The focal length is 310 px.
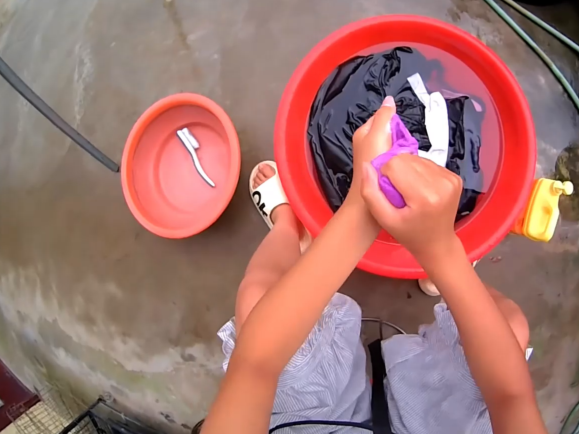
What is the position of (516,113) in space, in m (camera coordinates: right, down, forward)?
(0.512, -0.237, 0.530)

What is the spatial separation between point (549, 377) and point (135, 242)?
5.125ft

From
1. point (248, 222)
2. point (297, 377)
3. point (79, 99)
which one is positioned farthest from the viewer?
point (79, 99)

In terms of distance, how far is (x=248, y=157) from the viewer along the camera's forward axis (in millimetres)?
869

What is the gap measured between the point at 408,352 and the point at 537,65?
0.895m

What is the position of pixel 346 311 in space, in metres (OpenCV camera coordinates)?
(0.094, 0.162, 0.504)

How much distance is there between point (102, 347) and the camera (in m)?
1.099

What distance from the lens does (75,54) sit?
3.308ft

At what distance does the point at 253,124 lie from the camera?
33.77 inches

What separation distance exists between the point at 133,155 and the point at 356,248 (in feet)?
2.502

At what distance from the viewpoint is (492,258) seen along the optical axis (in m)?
0.725

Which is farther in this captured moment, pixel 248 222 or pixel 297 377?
pixel 248 222

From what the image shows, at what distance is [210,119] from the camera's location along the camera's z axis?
0.822m

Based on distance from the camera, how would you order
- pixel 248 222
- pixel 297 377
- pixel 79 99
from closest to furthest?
pixel 297 377 → pixel 248 222 → pixel 79 99

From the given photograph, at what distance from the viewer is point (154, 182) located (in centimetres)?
83.3

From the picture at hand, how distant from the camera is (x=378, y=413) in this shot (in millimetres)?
467

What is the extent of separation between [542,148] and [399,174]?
79.4cm

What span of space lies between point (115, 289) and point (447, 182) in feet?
3.859

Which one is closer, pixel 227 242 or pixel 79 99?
pixel 227 242

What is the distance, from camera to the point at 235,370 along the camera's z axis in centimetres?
29.1

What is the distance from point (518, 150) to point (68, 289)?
5.601 ft

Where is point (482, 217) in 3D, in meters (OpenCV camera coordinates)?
(0.434, 0.006, 0.597)
